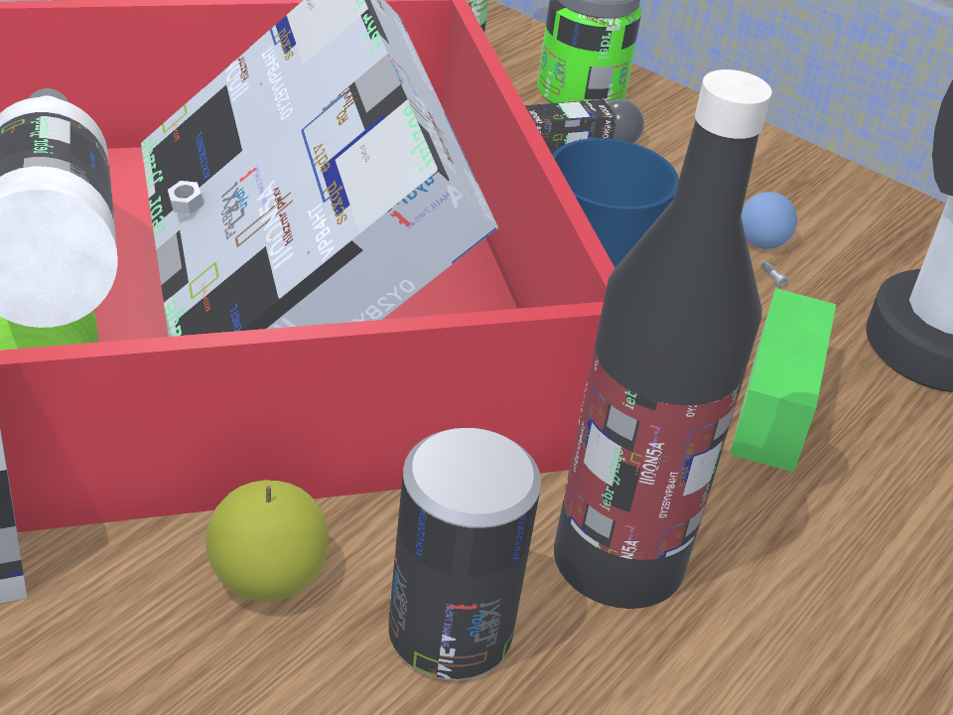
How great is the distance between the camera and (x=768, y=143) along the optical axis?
1166 millimetres

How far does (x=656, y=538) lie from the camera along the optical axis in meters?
0.717

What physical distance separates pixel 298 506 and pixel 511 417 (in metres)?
0.146

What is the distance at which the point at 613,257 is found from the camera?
0.907 meters

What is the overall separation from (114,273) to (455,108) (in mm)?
411

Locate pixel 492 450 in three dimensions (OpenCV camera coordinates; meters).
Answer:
(0.008, 0.045, 0.660)

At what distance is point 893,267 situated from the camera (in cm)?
103.9

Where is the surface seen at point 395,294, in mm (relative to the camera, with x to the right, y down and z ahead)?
(-47, -36, 789)

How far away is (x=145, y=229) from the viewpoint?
972 millimetres

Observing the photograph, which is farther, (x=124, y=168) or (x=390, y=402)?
(x=124, y=168)

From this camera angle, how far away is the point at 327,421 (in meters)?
0.755

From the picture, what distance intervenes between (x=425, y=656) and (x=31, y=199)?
1.001 ft

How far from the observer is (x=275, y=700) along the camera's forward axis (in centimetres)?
68.2

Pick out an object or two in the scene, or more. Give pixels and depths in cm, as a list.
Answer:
- can [462, 551]: 63.7 cm
- nut [184, 192]: 88.0 cm

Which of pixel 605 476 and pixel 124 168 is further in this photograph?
pixel 124 168

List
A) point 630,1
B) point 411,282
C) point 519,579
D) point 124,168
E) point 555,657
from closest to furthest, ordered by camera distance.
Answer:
point 519,579 < point 555,657 < point 411,282 < point 124,168 < point 630,1

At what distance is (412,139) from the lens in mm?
770

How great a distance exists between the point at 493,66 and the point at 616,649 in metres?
0.438
